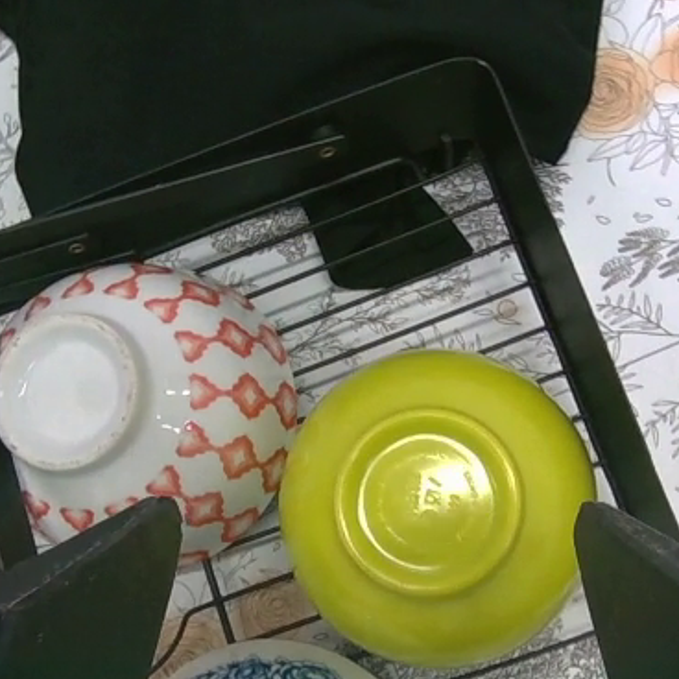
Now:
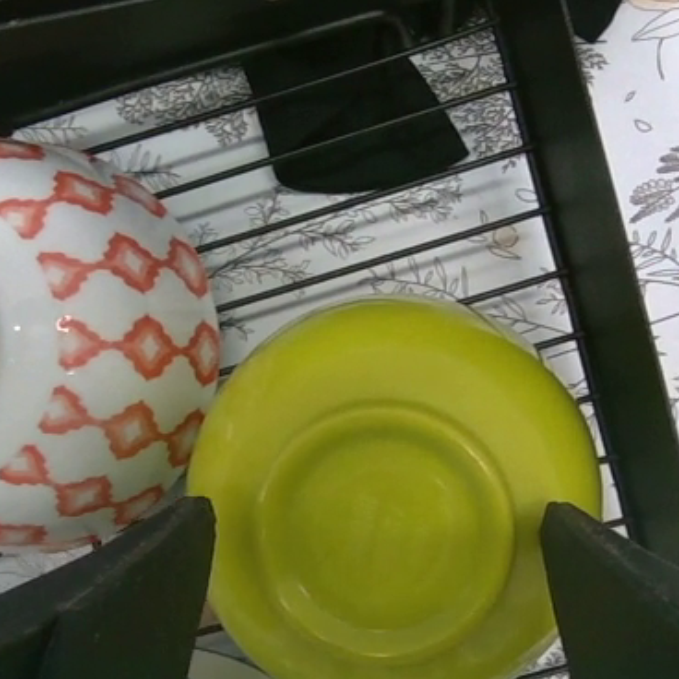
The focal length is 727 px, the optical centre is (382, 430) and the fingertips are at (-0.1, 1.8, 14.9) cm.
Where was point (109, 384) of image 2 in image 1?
[223, 421]
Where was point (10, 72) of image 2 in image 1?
[146, 220]
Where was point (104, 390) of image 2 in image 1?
[219, 425]
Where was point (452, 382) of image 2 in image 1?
[465, 391]
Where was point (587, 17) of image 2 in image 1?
[548, 148]
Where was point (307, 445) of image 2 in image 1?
[366, 439]
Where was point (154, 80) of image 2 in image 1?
[237, 220]
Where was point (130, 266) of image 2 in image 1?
[234, 340]
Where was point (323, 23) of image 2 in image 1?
[359, 170]
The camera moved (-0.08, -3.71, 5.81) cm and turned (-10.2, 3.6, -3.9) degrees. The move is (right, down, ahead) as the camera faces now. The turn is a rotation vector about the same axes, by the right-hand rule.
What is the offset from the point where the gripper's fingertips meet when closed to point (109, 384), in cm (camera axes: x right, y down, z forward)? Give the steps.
Match in image 1: (223, 421)
Lens distortion: small
With the camera's turn undone = (223, 421) rotated by (10.2, -3.6, 3.9) degrees = (176, 276)
Disparity in y = 276 − 384 = -108 px
Pixels from centre = 276 − 430 = -154 px
Depth = (focal length × move down − pixels from centre × move ahead) ÷ disparity = (727 × (-3.71) − (-154) × 5.81) ÷ (-108) = (-2697.17 − (-894.74)) ÷ (-108) = -1802.43 ÷ (-108) = 16.7 cm
Right of the camera = (x − centre x) × depth ÷ focal length = (109 − 382) × 16.7 ÷ 727 = -6.3 cm
Down from the camera = (y − centre y) × depth ÷ focal length = (384 − 430) × 16.7 ÷ 727 = -1.1 cm
From the fingertips = (right, down, depth) − fingertips = (-6.3, -1.1, 16.7) − (-0.1, 1.8, 14.9) = (-6.2, -2.9, 1.8) cm
Would closing now pinch that exact spot? no
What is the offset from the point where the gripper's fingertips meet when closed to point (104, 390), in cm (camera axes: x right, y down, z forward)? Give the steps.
Match in image 1: (219, 425)
Lens distortion: small
With the camera's turn undone = (219, 425) rotated by (10.2, -3.6, 3.9) degrees = (172, 280)
Disparity in y = 280 − 390 = -110 px
Pixels from centre = 280 − 430 = -150 px
Depth = (focal length × move down − pixels from centre × move ahead) ÷ disparity = (727 × (-3.71) − (-150) × 5.81) ÷ (-110) = (-2697.17 − (-871.5)) ÷ (-110) = -1825.67 ÷ (-110) = 16.6 cm
Right of the camera = (x − centre x) × depth ÷ focal length = (104 − 382) × 16.6 ÷ 727 = -6.3 cm
Down from the camera = (y − centre y) × depth ÷ focal length = (390 − 430) × 16.6 ÷ 727 = -0.9 cm
From the fingertips = (right, down, depth) − fingertips = (-6.3, -0.9, 16.6) − (-0.1, 1.8, 14.9) = (-6.2, -2.7, 1.7) cm
Would closing now pinch that exact spot? no
